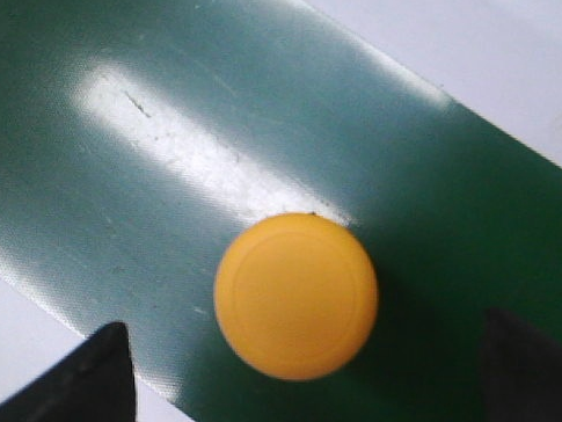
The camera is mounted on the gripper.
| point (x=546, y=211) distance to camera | 20 centimeters. |
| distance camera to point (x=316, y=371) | 14 centimeters. |
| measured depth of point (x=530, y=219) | 20 centimeters. |
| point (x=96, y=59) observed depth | 22 centimeters. |
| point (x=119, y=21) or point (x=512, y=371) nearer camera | Point (x=512, y=371). |
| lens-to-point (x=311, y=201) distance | 21 centimeters. |
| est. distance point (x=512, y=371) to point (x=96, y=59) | 18 centimeters. |
